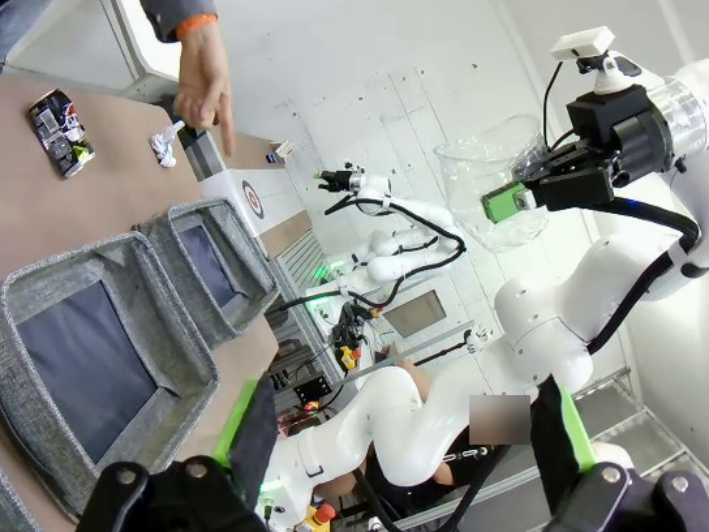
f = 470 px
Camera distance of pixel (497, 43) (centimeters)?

Around 325.9 cm

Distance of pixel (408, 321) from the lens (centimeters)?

Around 292.1 cm

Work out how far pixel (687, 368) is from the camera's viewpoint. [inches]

Around 99.1 in

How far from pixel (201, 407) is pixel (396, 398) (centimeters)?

Around 44.4 cm

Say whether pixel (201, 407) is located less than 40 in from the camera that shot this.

Yes

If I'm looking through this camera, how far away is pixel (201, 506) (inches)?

Around 3.5 in

